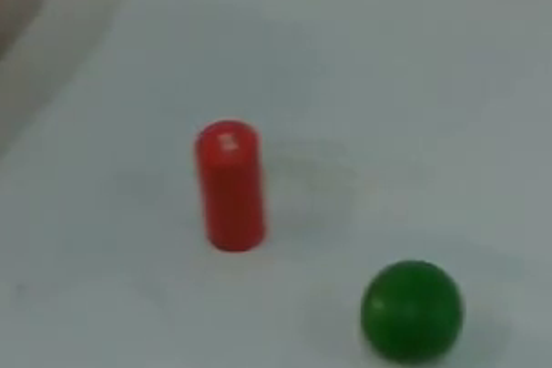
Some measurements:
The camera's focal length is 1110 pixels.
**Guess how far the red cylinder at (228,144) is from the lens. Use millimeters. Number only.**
488

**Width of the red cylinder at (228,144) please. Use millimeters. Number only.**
27

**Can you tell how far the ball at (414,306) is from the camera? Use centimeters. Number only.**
46.1

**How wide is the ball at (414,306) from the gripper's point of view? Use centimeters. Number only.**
4.3

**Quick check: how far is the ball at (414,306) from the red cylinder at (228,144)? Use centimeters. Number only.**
10.9

